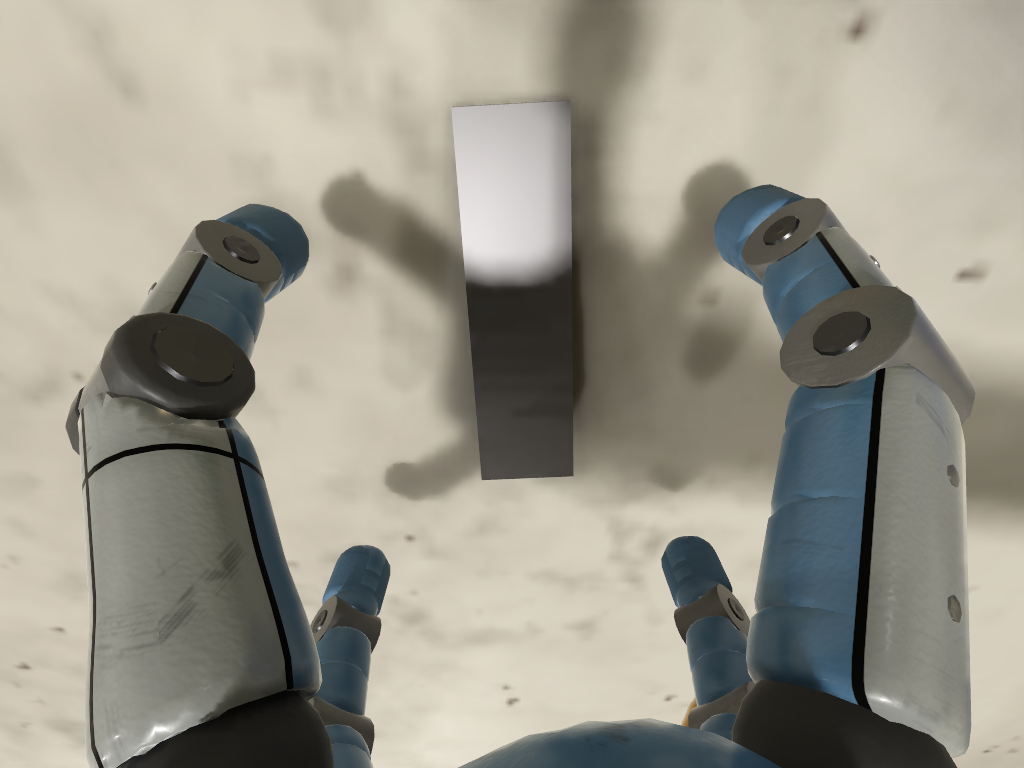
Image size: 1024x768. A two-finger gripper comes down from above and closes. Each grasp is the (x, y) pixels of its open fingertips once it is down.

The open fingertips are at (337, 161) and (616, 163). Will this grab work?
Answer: No

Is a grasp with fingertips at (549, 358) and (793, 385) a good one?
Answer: No

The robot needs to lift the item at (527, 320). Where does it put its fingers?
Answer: [[431, 318], [607, 309]]

